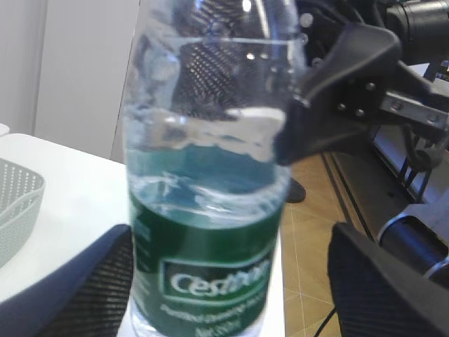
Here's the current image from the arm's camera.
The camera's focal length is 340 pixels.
distance, fingertips to the bottle: 0.02 m
